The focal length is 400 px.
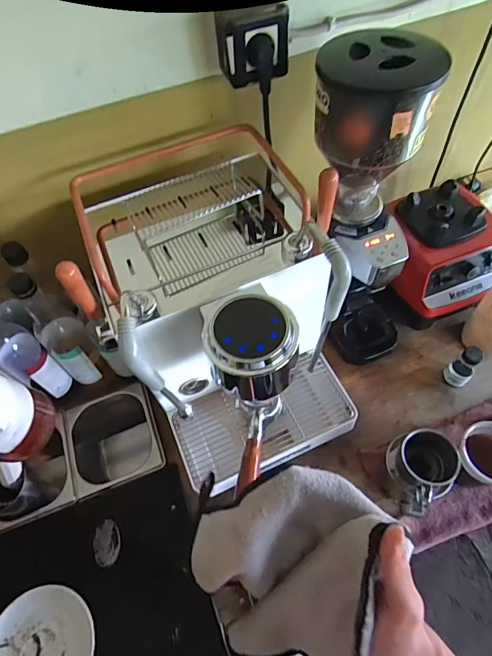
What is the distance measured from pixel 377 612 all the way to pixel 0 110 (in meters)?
0.644

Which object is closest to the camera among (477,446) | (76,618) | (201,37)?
(201,37)

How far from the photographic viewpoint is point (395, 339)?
759mm

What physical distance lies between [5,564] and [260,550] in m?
0.515

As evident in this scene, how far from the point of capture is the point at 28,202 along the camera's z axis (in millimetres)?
585

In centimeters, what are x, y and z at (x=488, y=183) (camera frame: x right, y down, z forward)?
(56.7, -33.9, 93.9)

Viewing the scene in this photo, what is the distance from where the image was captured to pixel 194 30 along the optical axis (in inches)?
19.72

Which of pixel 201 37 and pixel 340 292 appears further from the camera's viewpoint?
pixel 201 37

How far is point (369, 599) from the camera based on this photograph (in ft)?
0.888

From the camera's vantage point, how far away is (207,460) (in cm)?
64.0

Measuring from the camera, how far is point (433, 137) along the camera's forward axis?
75.5 cm

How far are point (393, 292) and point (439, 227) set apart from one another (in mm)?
133

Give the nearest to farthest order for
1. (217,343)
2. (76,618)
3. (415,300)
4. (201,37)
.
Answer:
(217,343) < (201,37) < (76,618) < (415,300)

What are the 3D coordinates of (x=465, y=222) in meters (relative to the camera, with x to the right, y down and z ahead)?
(0.381, -0.183, 0.695)

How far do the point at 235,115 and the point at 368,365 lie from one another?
48.5cm

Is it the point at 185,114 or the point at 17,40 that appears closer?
the point at 17,40

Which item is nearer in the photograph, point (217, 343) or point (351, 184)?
point (217, 343)

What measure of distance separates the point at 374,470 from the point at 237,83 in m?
0.608

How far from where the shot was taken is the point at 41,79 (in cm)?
48.7

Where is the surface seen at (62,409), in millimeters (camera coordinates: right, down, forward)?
(-338, 150, 740)

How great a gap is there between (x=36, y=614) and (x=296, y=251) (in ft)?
2.058

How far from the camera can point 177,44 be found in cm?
50.8

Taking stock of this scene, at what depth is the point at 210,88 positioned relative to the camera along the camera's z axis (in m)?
0.572
